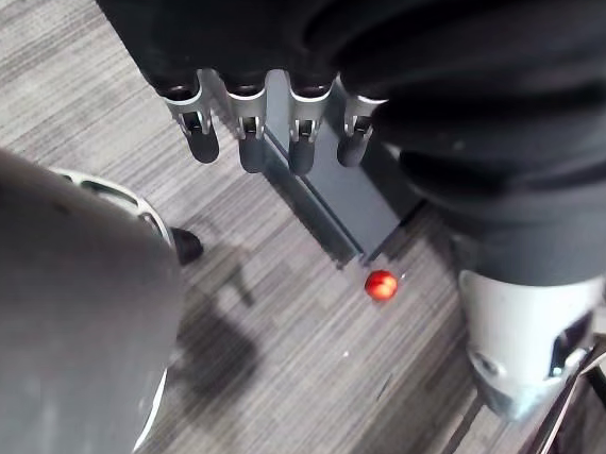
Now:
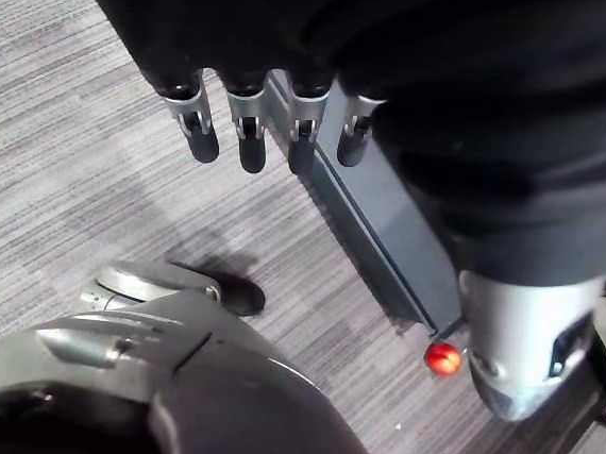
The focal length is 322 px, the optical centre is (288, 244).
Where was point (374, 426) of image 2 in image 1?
[323, 357]
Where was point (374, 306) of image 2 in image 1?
[313, 244]
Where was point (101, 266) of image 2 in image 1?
hidden
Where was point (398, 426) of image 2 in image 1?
[345, 354]
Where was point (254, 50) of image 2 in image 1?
on the gripper
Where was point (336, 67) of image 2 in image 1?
on the gripper
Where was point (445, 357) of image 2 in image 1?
[383, 283]
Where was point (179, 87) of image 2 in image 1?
on the gripper
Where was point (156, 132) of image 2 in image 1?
[55, 82]
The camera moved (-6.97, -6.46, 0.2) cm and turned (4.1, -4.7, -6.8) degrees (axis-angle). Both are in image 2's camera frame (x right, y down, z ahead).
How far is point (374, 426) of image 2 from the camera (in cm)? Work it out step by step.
Match in image 1: (323, 357)
Lens distortion: small
Without the rotation = (323, 357) rotated by (-4.1, 4.7, 6.8) degrees = (336, 390)
Shift in x = 336 - 374 = -38 px
Pixels from centre = 336 - 288 = 48 px
Depth = (focal length * move right - pixels from centre * move ahead) / shift = (322 * (-6.97) - 48 * 0.2) / (-38) = (-2244.34 - 9.6) / (-38) = -2253.94 / (-38) = 59.3 cm
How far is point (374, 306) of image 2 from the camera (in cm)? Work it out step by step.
Match in image 1: (313, 244)
Lens distortion: small
Without the rotation = (313, 244) rotated by (-4.1, 4.7, 6.8) degrees = (338, 272)
Shift in x = 338 - 374 = -36 px
Pixels from centre = 338 - 288 = 50 px
Depth = (focal length * move right - pixels from centre * move ahead) / shift = (322 * (-6.97) - 50 * 0.2) / (-36) = (-2244.34 - 10) / (-36) = -2254.34 / (-36) = 62.6 cm
